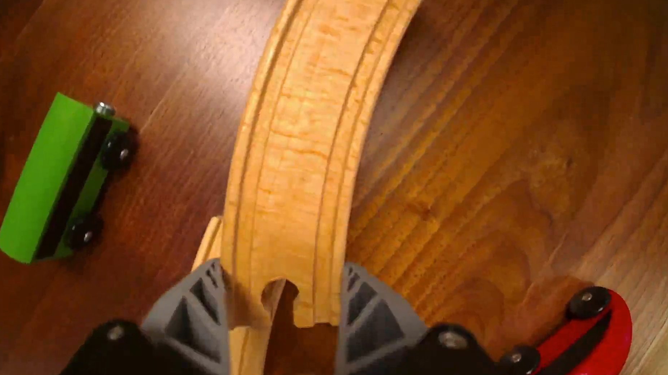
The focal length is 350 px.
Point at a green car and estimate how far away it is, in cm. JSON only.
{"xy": [81, 142], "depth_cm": 13.6}
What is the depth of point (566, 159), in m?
0.149
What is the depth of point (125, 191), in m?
0.168
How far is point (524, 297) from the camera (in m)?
0.147
